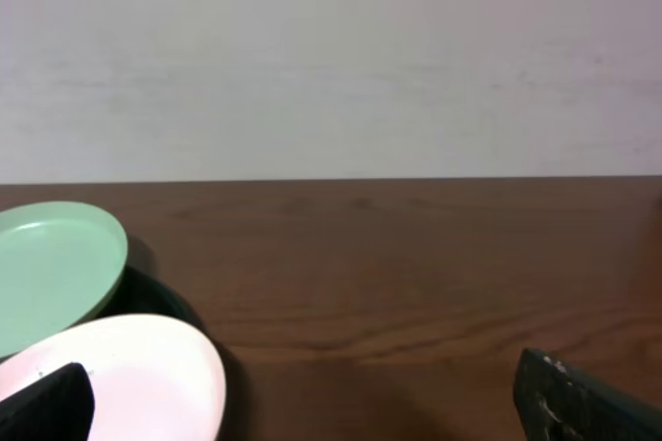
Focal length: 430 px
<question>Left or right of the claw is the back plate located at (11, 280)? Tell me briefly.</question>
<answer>Left, I think.</answer>
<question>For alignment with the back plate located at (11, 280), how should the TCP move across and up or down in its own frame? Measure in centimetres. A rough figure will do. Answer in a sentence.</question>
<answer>It's 25 centimetres left and 12 centimetres down.</answer>
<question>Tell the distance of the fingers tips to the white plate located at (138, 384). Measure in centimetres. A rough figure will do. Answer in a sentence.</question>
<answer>That's about 24 centimetres.</answer>
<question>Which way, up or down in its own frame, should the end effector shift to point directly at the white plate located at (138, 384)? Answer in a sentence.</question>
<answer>Go down.</answer>
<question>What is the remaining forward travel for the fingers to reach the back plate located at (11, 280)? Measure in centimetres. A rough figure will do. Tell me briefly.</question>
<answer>Around 25 centimetres forward.</answer>
